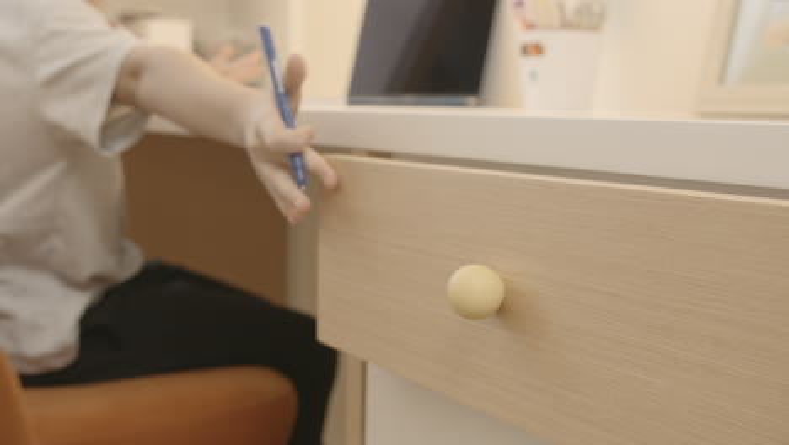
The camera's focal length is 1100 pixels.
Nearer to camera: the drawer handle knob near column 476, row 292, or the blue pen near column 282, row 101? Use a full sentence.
Measured from the camera, the closer of the drawer handle knob near column 476, row 292 and the blue pen near column 282, row 101 is the drawer handle knob.

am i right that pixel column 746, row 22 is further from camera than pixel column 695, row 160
yes

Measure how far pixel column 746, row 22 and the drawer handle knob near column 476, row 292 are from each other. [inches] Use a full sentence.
A straight line from pixel column 746, row 22 to the drawer handle knob near column 476, row 292 would be 15.9 inches long.

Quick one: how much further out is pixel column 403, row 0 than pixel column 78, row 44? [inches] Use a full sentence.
Depth-wise, pixel column 403, row 0 exceeds pixel column 78, row 44 by 7.5 inches.

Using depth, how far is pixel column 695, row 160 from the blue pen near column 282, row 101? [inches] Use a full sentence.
distance from pixel column 695, row 160 to the blue pen near column 282, row 101 is roughly 13.1 inches

